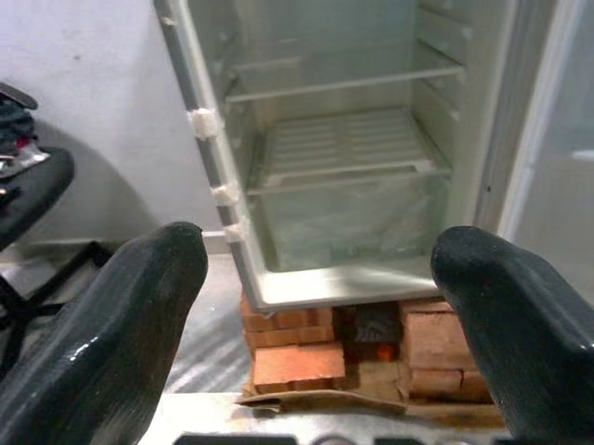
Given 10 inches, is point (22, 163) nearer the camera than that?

No.

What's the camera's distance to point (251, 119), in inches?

Approximately 30.3 inches.

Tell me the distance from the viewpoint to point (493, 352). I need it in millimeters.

Approximately 78 millimeters.

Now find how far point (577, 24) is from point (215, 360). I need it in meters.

Approximately 0.935 meters.

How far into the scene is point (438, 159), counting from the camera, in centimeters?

Approximately 68.3 centimeters.

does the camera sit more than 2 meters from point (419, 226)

No.

